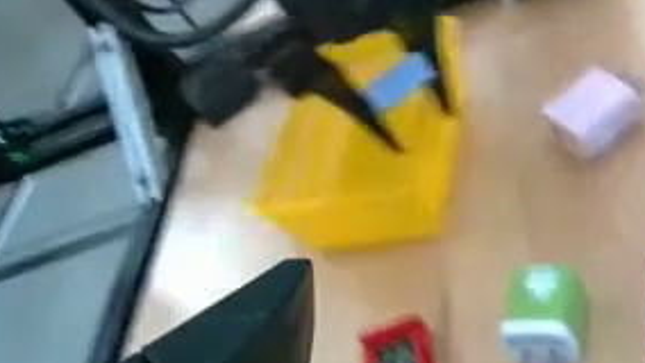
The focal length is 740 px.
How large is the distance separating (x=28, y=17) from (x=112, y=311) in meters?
3.71

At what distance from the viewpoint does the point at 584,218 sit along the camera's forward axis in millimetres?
385

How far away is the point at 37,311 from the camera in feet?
7.29

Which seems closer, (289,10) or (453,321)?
(289,10)

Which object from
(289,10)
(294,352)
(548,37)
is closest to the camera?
(294,352)

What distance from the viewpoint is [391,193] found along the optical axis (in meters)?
0.40

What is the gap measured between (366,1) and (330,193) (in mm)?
169

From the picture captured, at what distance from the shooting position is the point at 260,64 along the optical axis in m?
0.36

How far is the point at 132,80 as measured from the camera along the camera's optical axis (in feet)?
2.10

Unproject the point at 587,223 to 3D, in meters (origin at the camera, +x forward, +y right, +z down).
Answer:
(0.383, 0.143, 0.023)

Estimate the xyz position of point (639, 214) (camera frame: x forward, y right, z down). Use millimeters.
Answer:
(369, 166, 17)

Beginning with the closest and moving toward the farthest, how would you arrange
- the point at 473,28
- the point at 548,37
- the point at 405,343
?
1. the point at 405,343
2. the point at 548,37
3. the point at 473,28

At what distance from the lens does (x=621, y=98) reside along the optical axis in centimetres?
39.4

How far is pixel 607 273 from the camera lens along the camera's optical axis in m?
0.36

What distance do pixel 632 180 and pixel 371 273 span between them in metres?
0.16

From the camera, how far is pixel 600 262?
363mm

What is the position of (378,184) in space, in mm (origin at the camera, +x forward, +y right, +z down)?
(460, 36, 2)

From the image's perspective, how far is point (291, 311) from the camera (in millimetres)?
93

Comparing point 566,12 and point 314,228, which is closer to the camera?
point 314,228

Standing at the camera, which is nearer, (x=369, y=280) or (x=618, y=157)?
(x=618, y=157)

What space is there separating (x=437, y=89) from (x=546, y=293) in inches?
5.33

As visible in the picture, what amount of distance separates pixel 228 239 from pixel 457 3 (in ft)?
0.85

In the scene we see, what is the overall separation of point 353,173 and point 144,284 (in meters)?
0.19
